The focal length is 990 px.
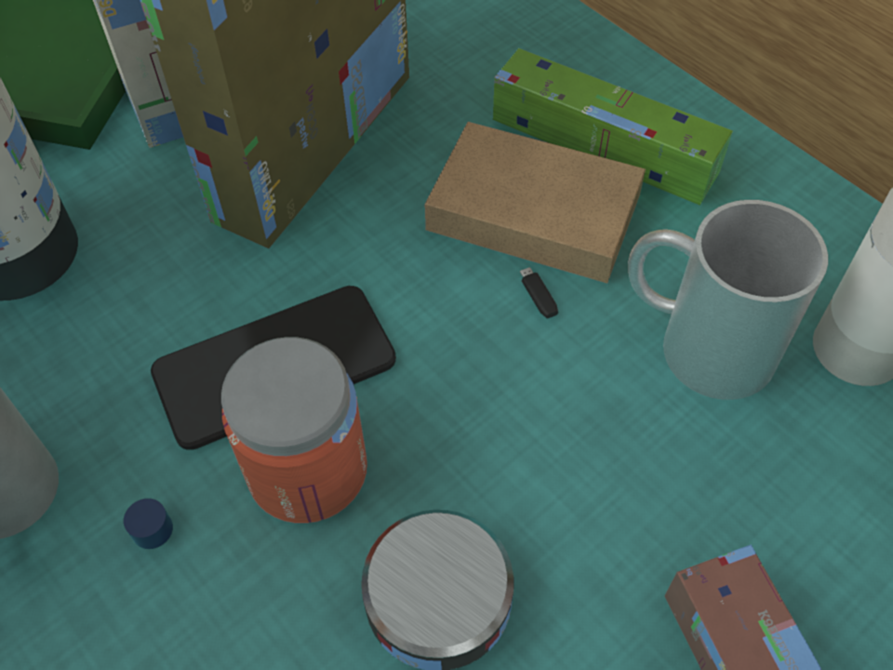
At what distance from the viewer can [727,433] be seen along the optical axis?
0.638 metres

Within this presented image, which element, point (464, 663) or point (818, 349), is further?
point (818, 349)

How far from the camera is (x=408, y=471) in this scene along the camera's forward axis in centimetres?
62.5

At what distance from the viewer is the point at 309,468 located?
1.781 feet

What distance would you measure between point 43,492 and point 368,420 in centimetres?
20.3

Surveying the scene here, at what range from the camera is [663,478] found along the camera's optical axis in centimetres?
62.0

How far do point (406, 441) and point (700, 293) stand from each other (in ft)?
0.672

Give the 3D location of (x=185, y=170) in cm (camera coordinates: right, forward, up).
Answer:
(-20.2, 76.8, 12.7)

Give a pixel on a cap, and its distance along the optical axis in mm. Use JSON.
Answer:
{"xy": [148, 523], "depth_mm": 587}

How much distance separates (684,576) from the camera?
21.39 inches

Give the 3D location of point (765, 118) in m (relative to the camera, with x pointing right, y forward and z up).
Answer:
(0.357, 1.112, 0.242)

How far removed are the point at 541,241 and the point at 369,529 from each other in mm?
233

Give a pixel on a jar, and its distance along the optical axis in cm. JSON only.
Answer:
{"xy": [295, 429], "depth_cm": 52.6}

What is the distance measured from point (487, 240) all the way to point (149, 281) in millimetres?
244

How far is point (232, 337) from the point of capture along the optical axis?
672mm

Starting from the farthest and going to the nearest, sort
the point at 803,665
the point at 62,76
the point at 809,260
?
the point at 62,76
the point at 809,260
the point at 803,665

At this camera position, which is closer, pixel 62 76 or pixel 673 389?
pixel 673 389

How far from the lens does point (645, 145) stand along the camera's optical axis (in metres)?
0.728

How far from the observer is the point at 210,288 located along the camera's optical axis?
70.5cm
